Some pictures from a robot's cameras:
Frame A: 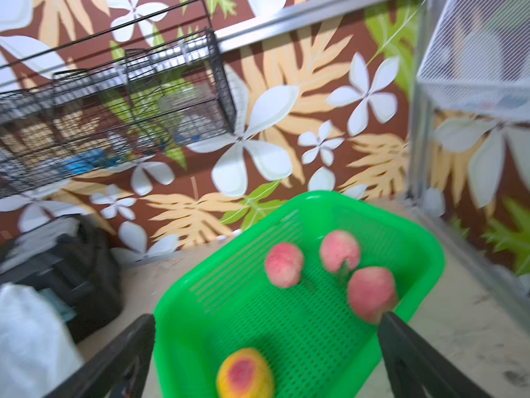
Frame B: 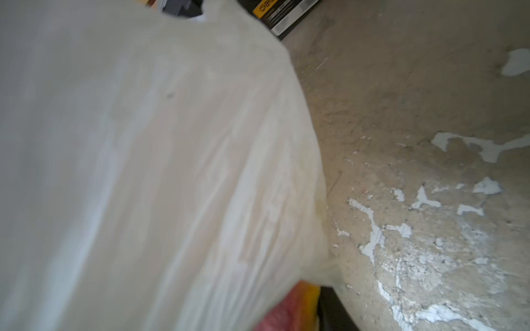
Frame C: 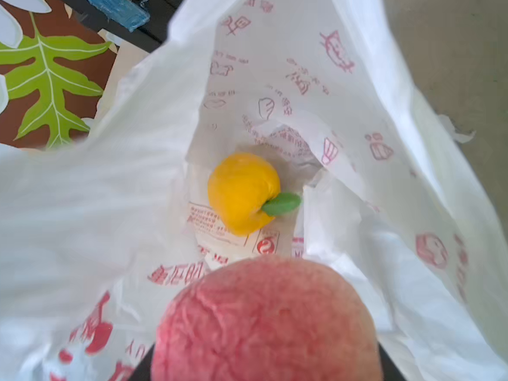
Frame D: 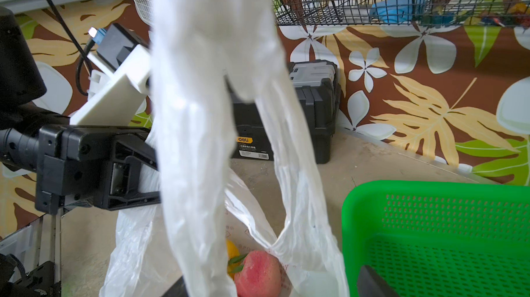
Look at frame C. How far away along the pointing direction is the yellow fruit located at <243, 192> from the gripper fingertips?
Around 14.3 centimeters.
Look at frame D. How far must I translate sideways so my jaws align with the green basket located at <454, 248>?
27.6 centimeters to the right.
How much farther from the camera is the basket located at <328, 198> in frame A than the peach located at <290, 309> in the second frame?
37.4 centimeters.
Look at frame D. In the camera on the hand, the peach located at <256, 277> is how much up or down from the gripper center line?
17.0 centimeters down.
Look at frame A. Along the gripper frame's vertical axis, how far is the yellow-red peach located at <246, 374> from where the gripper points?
20.7 centimeters down.
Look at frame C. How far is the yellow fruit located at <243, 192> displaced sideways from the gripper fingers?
1.6 centimeters to the left.
